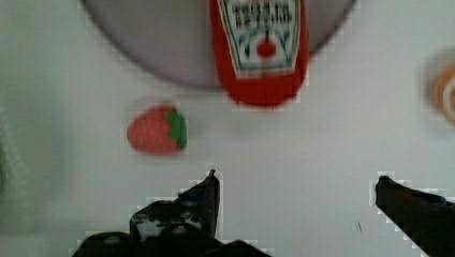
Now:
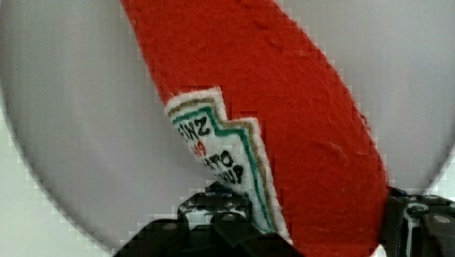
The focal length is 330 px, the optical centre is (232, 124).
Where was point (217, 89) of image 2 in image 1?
out of view
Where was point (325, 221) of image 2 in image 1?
out of view
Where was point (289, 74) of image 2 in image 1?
out of view
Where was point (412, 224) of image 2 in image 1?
on the gripper
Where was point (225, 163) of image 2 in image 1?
out of view
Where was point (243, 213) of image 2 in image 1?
on the gripper
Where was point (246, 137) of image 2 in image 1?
out of view
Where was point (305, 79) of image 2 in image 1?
out of view
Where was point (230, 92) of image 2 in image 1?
out of view
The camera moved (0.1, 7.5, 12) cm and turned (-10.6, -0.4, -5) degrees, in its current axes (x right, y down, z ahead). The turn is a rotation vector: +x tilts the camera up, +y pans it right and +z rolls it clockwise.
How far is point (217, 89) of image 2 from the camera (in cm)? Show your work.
Same point in image 1: out of view, so can't triangulate
Depth ≈ 12.2 cm
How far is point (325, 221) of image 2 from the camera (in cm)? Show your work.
Same point in image 1: out of view, so can't triangulate
Depth ≈ 13.1 cm
